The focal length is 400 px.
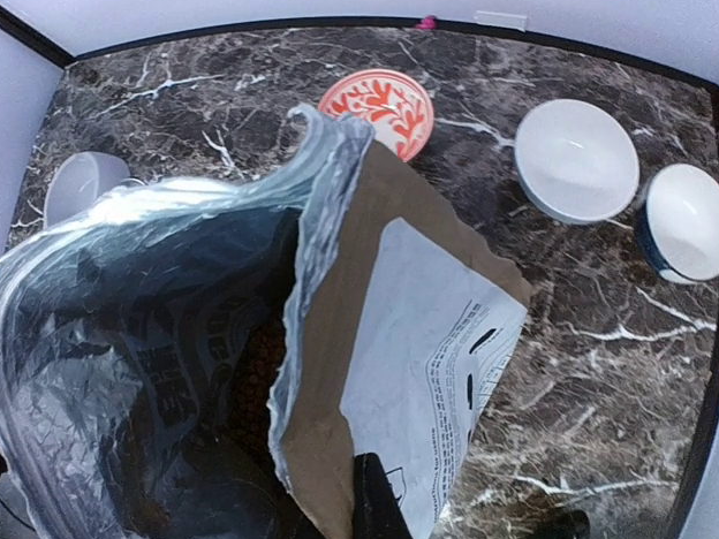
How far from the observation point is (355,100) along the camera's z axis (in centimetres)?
38.7

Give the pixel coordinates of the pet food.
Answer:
(255, 381)

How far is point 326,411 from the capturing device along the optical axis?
3.28 inches

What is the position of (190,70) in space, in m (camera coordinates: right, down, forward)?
(-0.244, -0.289, 0.489)

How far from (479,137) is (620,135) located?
147 millimetres

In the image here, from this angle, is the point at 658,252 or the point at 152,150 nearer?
the point at 658,252

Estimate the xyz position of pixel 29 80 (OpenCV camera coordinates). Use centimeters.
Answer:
(-67.1, -38.8, 54.3)

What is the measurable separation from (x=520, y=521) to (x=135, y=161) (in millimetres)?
653

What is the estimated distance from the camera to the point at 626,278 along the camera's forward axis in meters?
0.337

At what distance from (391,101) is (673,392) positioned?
1.403 feet

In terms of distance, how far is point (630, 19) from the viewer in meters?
0.323

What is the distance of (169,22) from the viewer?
1.649ft

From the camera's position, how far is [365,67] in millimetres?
427

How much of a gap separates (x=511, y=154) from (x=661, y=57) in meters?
0.282

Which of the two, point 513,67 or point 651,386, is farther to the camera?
point 513,67

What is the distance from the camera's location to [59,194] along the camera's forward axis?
472 millimetres

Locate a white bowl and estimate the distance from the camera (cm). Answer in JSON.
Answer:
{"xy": [576, 159], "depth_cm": 33.6}

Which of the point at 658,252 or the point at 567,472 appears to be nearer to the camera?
the point at 658,252

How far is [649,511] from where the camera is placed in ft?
0.954
